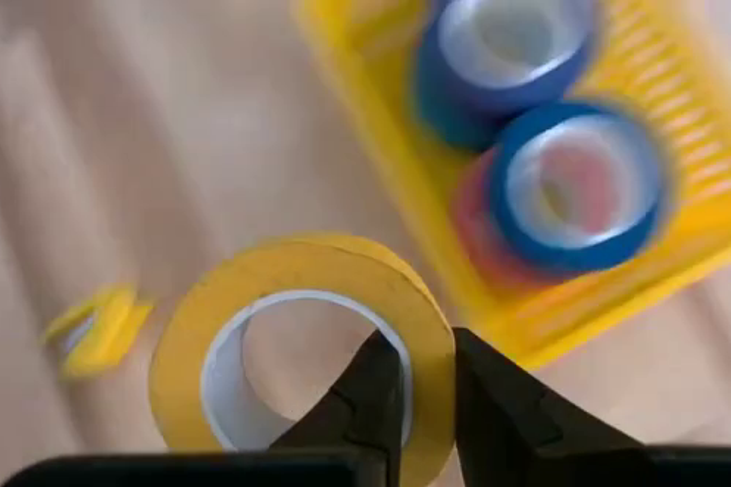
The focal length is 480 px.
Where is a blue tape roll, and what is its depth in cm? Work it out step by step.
Position in the image: (567, 259)
Edges: (489, 188), (669, 188)
Span in pixels = 669 − 489 = 180 px
Physical span ≈ 6.0 cm
Distance = focal length × physical span ÷ span in pixels = 480 × 6.0 ÷ 180 = 16.0 cm
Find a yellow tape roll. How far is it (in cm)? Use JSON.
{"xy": [331, 267], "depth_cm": 9.1}
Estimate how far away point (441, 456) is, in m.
0.095
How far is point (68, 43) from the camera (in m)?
0.227
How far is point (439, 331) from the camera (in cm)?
9.2
